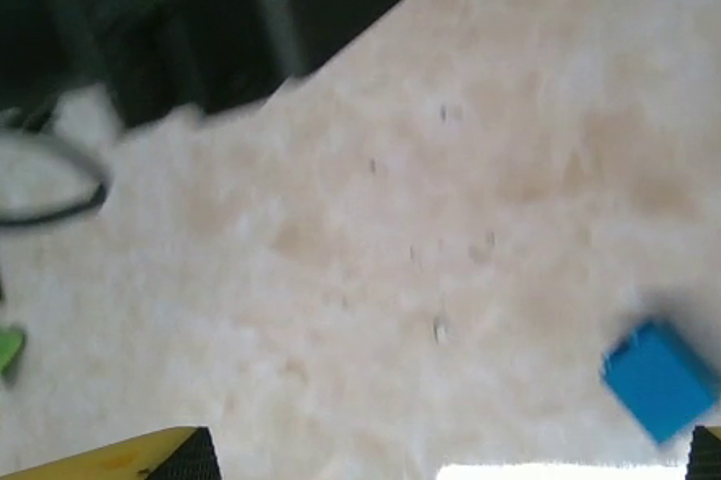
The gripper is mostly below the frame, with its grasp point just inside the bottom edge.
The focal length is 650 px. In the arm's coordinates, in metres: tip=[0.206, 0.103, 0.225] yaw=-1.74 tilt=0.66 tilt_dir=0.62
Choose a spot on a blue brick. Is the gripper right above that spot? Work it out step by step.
Blue brick: pixel (661, 377)
Spot straight below the gripper: (690, 293)
Gap right in the image ≈ -0.007 m
Gap up in the image ≈ -0.032 m
Image right, in the arm's axes = (cos(yaw), sin(yaw)) = (cos(-1.74), sin(-1.74)) = (-0.168, -0.986)
Image up, in the arm's axes = (-sin(yaw), cos(yaw)) = (0.986, -0.168)
Move = gap right × image right + gap up × image up = -0.007 × (-0.168, -0.986) + (-0.032) × (0.986, -0.168) = (-0.030, 0.012) m
New position = tip + move = (0.206, 0.103) + (-0.030, 0.012) = (0.176, 0.115) m
Length of the move = √((-0.030)² + 0.012²) = 0.032 m
Lined up (within 0.02 m)? 0.032 ≥ 0.02, so no
